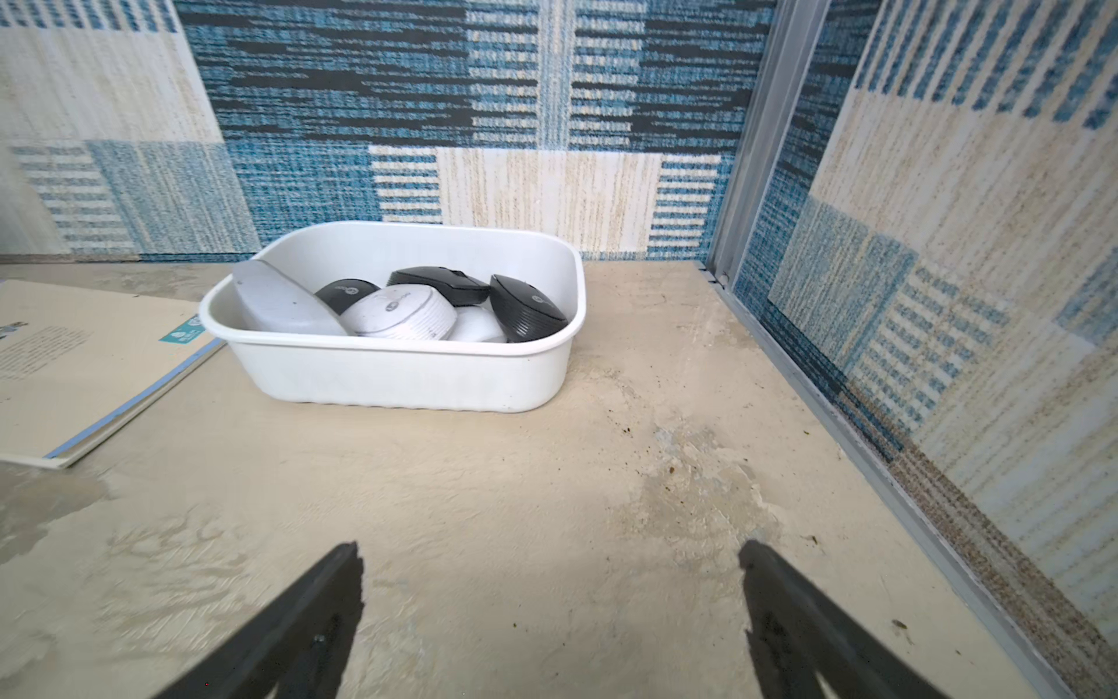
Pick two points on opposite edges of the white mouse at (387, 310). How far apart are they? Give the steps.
Actual span ~ 8.0 cm
Edges: (346, 310), (456, 312)
Span in pixels = sqrt((456 - 346)**2 + (312 - 310)**2) = 110 px
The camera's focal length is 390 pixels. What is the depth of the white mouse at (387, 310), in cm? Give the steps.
Depth = focal length * actual span / span in pixels = 390 * 8.0 / 110 = 28.4 cm
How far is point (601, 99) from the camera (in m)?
0.428
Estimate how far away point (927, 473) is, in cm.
28.7
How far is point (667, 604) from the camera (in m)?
0.194
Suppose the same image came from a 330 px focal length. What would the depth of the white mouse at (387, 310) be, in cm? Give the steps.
Depth = focal length * actual span / span in pixels = 330 * 8.0 / 110 = 24.0 cm
